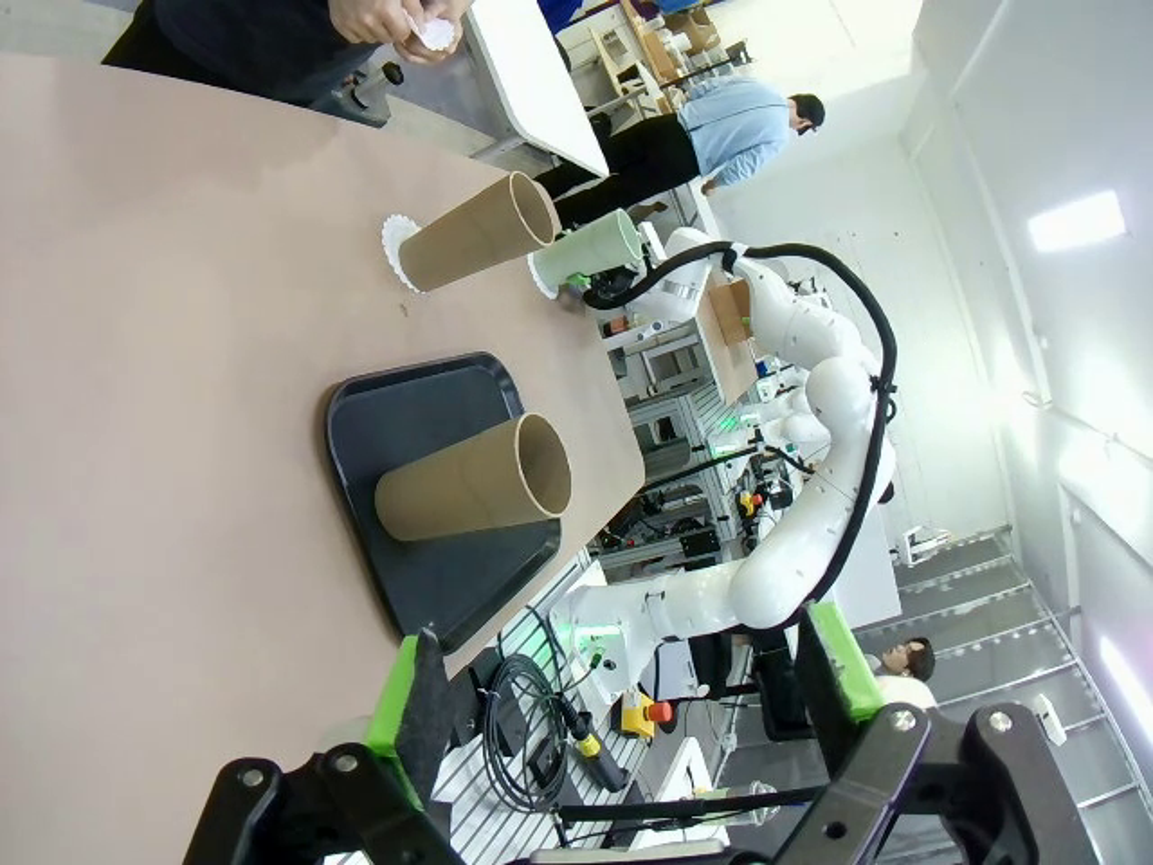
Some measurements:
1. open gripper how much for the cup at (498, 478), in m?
Around 0.070 metres
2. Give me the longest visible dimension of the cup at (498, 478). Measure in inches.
Around 6.8 inches
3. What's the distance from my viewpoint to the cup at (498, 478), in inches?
Around 19.3 inches
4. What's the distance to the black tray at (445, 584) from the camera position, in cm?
Around 61.4 centimetres
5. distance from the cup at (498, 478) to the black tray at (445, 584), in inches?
Around 7.1 inches
